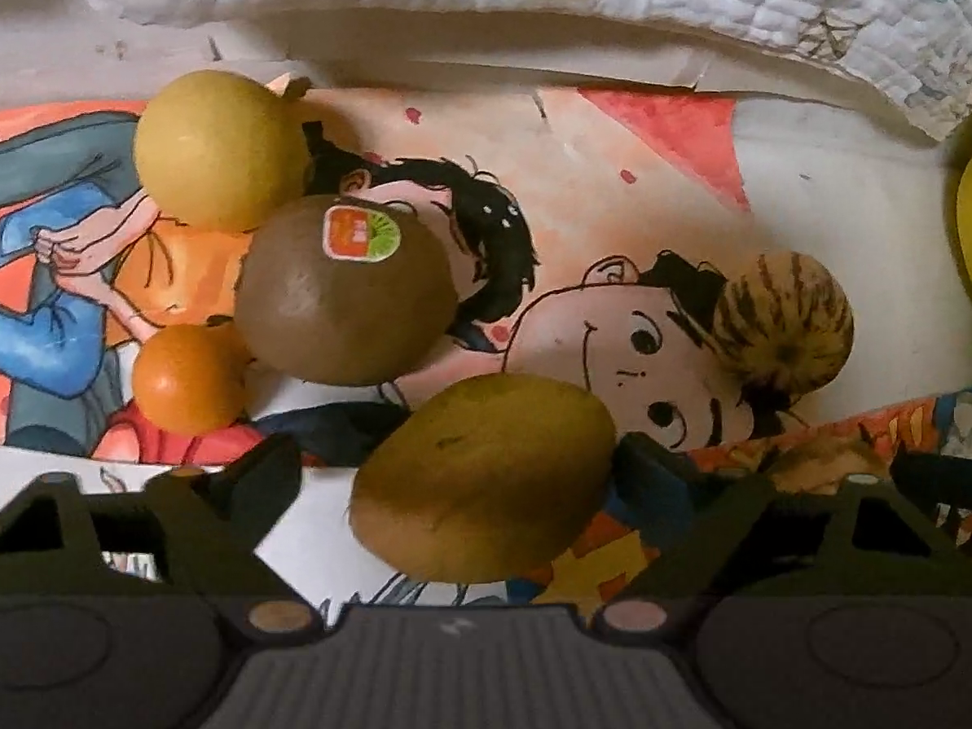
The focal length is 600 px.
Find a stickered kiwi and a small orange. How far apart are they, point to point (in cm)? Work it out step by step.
Stickered kiwi: at (343, 290), depth ≈ 15.8 cm
Small orange: at (189, 380), depth ≈ 15.8 cm
Offset across the image ≈ 5.3 cm
Depth offset = 15.8 - 15.8 = 0.0 cm
Total distance = √(offset across the image² + depth offset²) = √(5.3² + 0.0²) = 5.3 cm
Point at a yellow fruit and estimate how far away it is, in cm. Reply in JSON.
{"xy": [219, 151], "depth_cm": 17.5}
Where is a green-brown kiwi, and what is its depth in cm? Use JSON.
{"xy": [481, 474], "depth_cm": 13.5}
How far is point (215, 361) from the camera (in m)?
0.163
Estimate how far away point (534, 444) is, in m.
0.138
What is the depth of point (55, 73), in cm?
20.5
